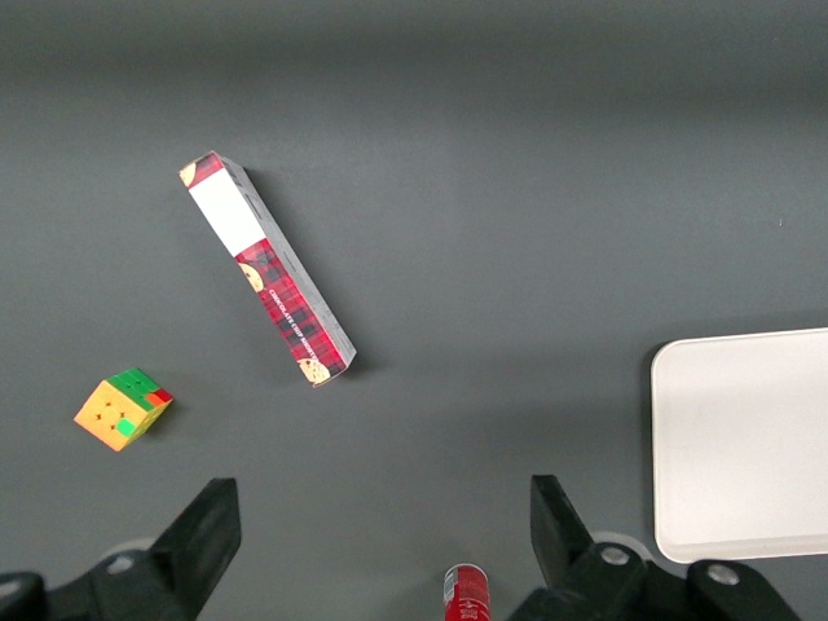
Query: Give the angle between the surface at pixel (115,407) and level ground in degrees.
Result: 5 deg
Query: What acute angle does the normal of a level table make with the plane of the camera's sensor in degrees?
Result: 83 deg
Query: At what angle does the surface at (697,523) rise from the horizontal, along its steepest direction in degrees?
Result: 1 deg
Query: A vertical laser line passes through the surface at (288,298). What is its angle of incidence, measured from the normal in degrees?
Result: 2 deg
